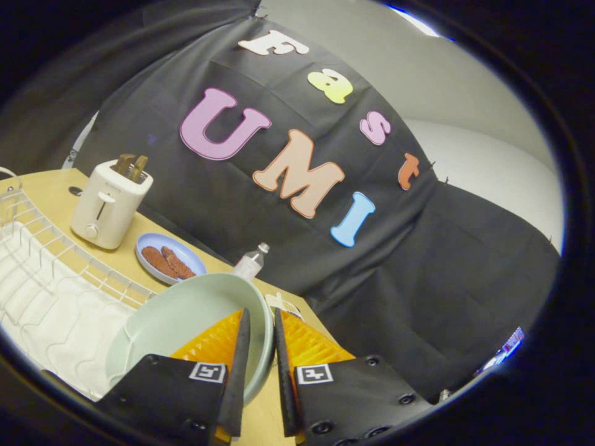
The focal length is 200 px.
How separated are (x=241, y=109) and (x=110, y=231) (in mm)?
710

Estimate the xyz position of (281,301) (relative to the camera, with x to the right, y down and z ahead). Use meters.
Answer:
(-0.052, 0.334, 0.704)

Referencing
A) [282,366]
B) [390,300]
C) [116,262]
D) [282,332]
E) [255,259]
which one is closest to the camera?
[282,366]

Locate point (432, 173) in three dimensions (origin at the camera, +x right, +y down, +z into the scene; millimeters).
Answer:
(1087, -455, 1301)

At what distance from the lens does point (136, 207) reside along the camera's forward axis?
1.065 feet

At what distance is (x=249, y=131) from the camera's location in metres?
0.730

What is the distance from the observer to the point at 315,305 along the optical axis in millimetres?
1073

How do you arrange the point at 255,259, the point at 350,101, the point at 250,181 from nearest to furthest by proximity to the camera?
the point at 255,259
the point at 250,181
the point at 350,101

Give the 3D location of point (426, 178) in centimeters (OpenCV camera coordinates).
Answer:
(98.1, -38.8, 126.6)

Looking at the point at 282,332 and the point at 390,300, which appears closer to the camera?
the point at 282,332

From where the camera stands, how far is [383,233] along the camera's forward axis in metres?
1.123

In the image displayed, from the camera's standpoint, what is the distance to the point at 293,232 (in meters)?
0.911

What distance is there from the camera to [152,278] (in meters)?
0.351

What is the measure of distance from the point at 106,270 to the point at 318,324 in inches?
30.41

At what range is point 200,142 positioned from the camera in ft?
2.179

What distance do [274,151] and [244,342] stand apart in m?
0.820

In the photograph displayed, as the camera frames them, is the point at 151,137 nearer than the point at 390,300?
Yes

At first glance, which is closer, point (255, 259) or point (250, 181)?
point (255, 259)

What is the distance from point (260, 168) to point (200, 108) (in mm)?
395

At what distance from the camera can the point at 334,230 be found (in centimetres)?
100.3

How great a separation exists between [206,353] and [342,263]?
1.022 m

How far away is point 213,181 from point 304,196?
1.294 ft

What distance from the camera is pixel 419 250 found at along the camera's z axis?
3.745 ft
